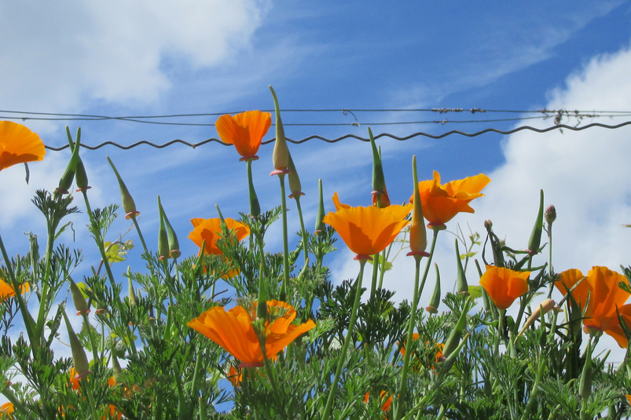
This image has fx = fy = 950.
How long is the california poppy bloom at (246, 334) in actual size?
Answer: 4.8 cm.
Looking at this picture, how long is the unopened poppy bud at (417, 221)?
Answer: I'd say 4.8 cm.
